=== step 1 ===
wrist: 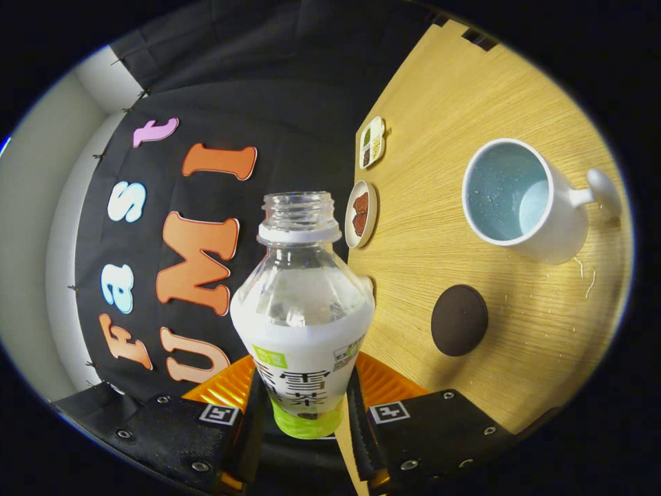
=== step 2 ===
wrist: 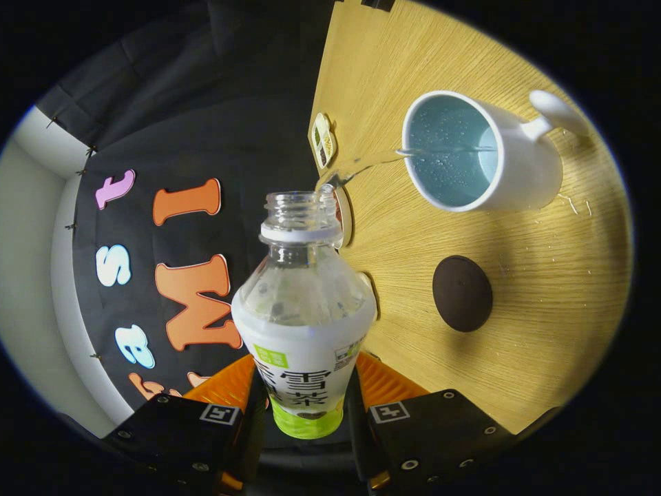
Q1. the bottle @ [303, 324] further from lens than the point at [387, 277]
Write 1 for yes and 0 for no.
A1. 0

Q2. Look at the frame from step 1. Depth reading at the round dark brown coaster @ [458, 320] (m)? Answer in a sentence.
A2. The round dark brown coaster @ [458, 320] is at a depth of 0.271 meters.

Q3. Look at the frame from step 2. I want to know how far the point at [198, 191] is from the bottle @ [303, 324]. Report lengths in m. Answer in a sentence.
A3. The segment joining the point at [198, 191] and the bottle @ [303, 324] has a length of 0.868 meters.

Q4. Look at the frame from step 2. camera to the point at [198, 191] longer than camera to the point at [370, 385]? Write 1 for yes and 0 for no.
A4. 1

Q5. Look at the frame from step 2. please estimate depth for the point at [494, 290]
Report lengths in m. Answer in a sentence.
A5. The distance between the lens and the point at [494, 290] is 0.211 meters.

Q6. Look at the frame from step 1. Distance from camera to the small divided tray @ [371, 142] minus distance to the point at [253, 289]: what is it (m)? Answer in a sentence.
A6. The camera's distance to the small divided tray @ [371, 142] is greater than its distance to the point at [253, 289] by 0.570 meters.

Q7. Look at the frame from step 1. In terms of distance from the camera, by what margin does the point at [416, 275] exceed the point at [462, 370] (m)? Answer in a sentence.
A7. The camera's distance to the point at [416, 275] is greater than its distance to the point at [462, 370] by 0.161 meters.

